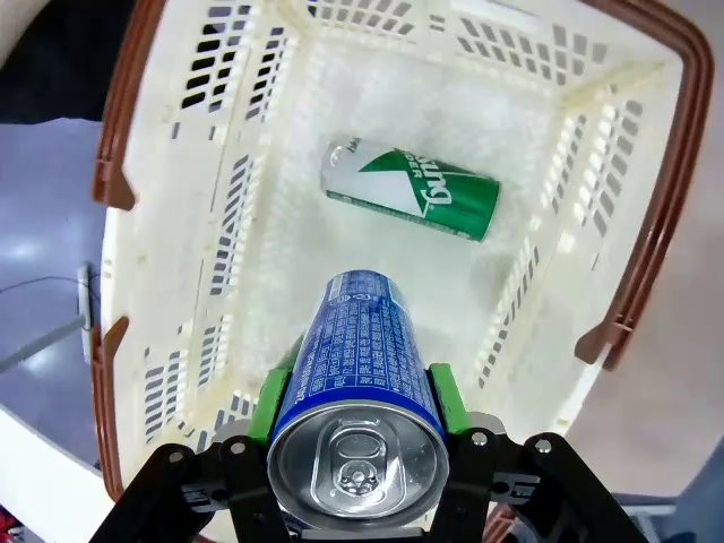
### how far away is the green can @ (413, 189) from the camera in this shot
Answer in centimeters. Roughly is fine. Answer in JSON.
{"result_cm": 29}

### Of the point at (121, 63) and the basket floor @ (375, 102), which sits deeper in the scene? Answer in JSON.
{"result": "basket floor @ (375, 102)"}

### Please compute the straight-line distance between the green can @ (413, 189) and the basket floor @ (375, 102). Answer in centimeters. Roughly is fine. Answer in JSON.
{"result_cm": 10}

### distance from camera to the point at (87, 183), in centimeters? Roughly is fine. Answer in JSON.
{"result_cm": 137}

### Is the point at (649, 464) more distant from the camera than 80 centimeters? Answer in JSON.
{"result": false}

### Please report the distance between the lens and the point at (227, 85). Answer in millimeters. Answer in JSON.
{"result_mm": 238}

